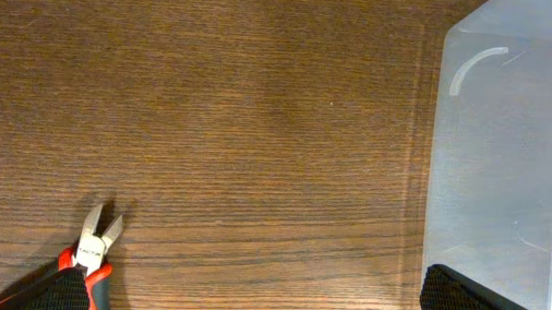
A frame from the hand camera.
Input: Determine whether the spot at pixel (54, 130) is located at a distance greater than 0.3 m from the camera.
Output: No
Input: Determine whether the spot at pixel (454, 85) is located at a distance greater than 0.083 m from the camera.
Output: Yes
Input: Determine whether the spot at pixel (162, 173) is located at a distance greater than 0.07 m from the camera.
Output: Yes
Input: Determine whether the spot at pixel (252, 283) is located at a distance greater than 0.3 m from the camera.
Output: No
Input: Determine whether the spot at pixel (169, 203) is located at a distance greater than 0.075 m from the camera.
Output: Yes
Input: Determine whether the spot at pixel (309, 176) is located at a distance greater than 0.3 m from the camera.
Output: No
